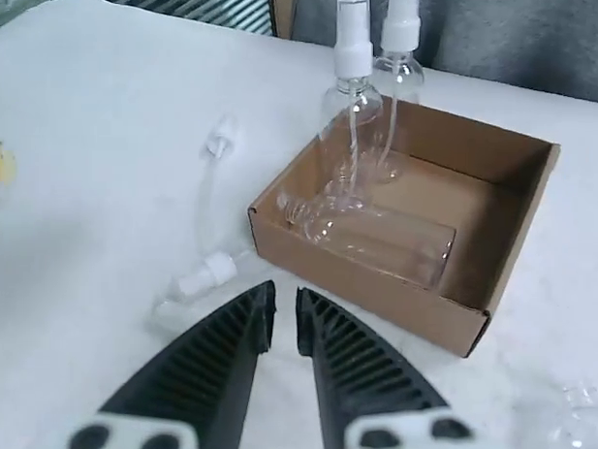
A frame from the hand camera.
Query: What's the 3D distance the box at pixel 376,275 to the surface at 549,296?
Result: around 126 millimeters
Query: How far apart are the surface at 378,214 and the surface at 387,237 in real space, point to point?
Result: around 21 millimeters
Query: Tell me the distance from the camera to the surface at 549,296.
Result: around 283 millimeters
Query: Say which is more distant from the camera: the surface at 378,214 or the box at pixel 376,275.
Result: the surface at 378,214
